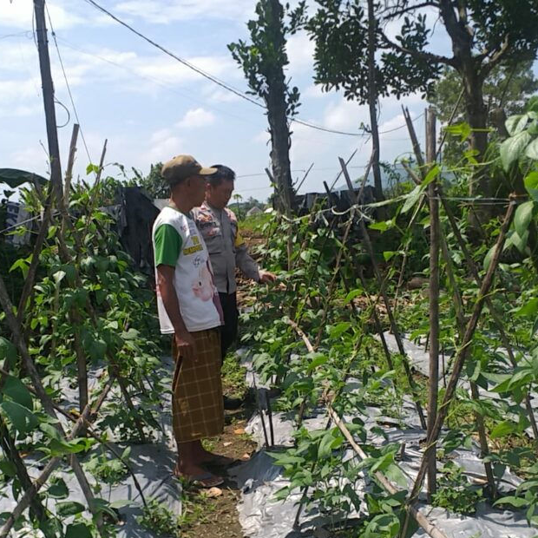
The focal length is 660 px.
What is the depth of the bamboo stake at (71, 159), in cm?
297.3
